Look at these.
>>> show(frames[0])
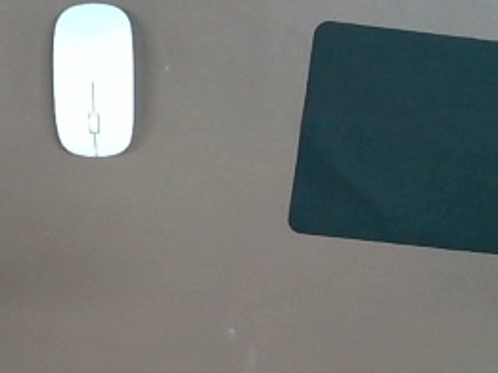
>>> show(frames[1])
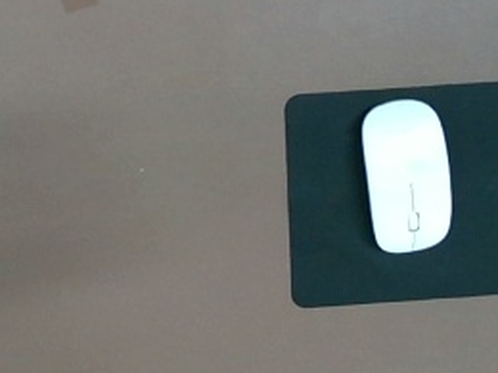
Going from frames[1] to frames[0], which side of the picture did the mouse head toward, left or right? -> left
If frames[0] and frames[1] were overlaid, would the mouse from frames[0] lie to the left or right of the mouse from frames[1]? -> left
